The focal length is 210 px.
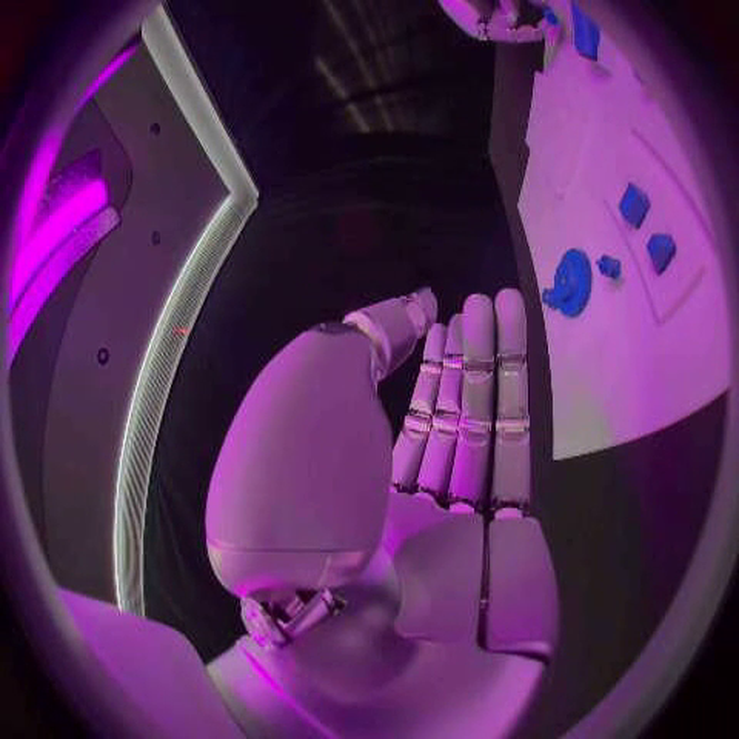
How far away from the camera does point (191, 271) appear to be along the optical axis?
1.053m

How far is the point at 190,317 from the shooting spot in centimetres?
103.4

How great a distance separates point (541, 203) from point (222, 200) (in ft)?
6.533

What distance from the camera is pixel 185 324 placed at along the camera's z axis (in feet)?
3.309

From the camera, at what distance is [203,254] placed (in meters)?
1.125

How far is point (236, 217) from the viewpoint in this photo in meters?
1.325

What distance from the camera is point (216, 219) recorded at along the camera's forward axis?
1192 mm

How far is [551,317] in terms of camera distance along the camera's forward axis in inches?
8.55

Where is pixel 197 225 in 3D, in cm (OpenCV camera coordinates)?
(-127.9, -85.2, 107.7)

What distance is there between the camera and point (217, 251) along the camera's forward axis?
3.957 feet

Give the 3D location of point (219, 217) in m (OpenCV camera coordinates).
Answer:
(-1.191, -0.953, 1.211)

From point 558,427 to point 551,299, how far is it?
127 millimetres

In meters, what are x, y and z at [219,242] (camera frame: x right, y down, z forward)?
(-1.147, -0.769, 1.216)

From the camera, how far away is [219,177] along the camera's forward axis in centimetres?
117.6
